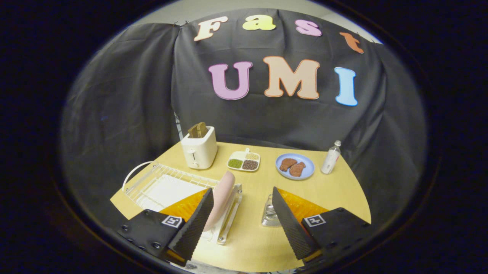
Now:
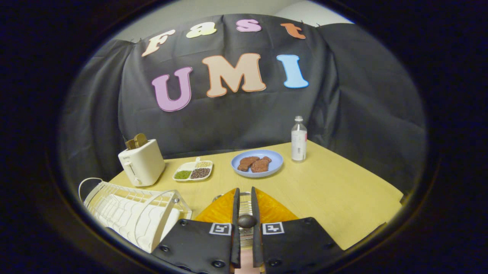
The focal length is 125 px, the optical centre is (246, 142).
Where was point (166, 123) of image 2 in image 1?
[220, 109]
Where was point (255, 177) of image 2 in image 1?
[290, 179]
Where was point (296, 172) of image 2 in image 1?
[319, 182]
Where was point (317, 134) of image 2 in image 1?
[348, 150]
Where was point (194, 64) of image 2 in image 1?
[254, 59]
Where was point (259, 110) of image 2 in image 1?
[308, 117]
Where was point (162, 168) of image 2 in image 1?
[215, 152]
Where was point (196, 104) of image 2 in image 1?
[251, 98]
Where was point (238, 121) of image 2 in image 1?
[288, 122]
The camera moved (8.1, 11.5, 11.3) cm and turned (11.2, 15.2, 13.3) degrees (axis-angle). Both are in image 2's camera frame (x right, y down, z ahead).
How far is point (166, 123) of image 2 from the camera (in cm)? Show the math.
In image 1: (220, 109)
Lens distortion: too large to triangulate
Depth ≈ 67.3 cm
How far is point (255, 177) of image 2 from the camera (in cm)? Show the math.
In image 1: (290, 179)
Lens distortion: too large to triangulate
Depth ≈ 38.3 cm
